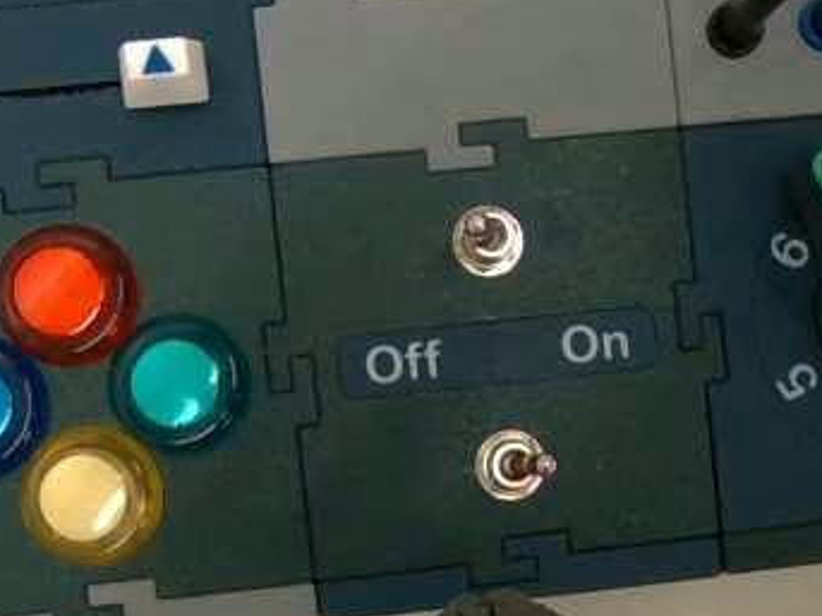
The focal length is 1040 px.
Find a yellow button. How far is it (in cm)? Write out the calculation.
Position in the image: (89, 480)
Edge pixels: (44, 545), (142, 446)
Size in the image = sqrt((142 - 44)^2 + (545 - 446)^2) = 139 px
Physical size ≈ 3.2 cm
Depth = focal length * physical size / size in the image = 1040 * 3.2 / 139 = 23.9 cm
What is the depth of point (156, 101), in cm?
23.9
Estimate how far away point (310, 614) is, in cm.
25.1
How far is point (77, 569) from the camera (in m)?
0.246
